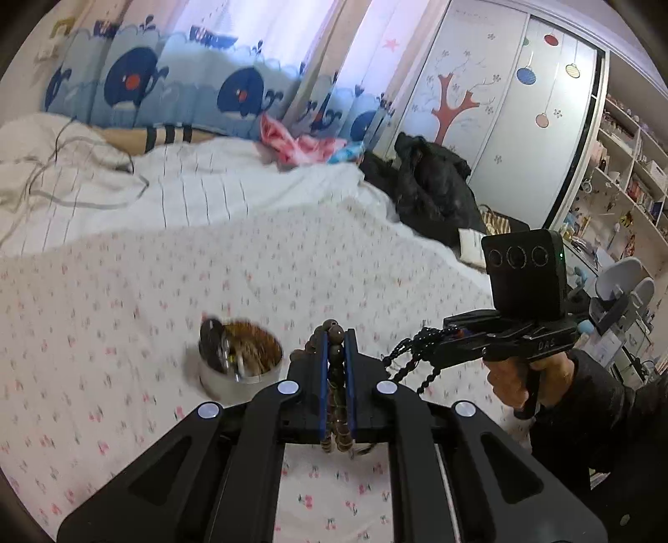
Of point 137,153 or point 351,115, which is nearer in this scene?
point 137,153

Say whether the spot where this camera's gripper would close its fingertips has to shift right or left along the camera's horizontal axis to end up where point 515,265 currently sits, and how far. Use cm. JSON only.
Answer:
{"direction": "right", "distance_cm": 16.5}

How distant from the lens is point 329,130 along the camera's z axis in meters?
1.043

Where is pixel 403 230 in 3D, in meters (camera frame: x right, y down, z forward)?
(0.225, -0.132, 0.786)

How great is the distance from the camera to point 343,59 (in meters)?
0.739

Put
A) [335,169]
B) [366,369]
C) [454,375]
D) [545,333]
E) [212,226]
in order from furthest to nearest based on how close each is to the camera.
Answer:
[335,169]
[212,226]
[454,375]
[545,333]
[366,369]

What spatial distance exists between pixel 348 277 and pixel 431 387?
23.5cm

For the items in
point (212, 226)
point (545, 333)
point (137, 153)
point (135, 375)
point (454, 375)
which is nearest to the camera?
point (545, 333)

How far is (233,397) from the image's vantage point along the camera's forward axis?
20.6 cm

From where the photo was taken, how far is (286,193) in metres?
0.639

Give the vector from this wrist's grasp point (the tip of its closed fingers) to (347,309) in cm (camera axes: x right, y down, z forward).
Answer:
(2.4, 2.1, 26.1)

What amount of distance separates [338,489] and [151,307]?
279mm

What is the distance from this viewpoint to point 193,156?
59.5cm

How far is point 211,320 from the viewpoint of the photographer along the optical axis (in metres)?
0.226

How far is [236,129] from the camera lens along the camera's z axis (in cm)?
78.3

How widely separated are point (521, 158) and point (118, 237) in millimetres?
1619

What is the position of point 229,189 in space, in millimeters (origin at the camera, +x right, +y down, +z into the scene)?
(-231, -188, 529)

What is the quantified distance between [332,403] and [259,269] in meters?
0.333

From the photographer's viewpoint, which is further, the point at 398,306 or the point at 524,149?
the point at 524,149

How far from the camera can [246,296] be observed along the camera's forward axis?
0.339 meters

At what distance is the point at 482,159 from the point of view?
1.141 metres

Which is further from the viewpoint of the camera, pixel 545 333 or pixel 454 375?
pixel 454 375

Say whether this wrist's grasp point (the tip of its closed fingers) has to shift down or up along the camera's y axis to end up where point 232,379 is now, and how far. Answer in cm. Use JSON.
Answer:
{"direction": "down", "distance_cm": 5.7}

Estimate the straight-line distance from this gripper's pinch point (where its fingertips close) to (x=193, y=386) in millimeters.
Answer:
176

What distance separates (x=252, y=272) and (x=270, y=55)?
811 millimetres

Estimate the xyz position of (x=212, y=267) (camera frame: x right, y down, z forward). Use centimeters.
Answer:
(-17.4, -0.7, 34.7)

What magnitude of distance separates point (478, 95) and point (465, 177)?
602 mm
